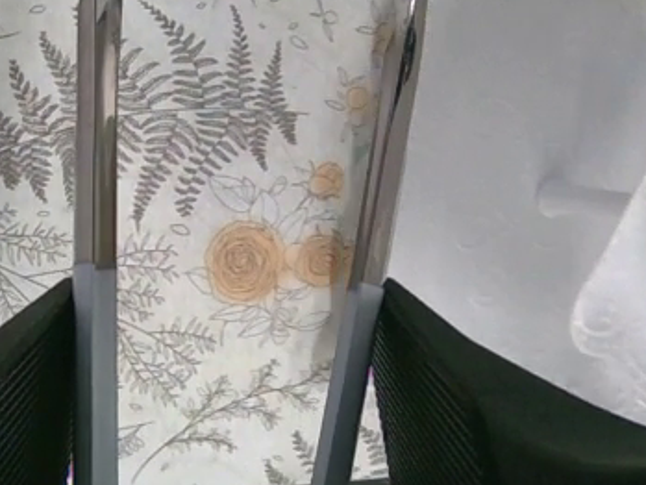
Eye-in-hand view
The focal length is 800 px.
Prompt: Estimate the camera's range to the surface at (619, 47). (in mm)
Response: 456 mm.

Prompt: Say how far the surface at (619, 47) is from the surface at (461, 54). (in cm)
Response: 10.3 cm.

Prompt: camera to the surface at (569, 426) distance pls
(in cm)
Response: 8.2 cm.

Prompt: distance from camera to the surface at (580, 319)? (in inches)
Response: 11.1 in.

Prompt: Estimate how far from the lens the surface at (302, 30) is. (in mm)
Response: 379 mm.

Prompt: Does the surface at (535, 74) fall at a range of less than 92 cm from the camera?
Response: Yes.

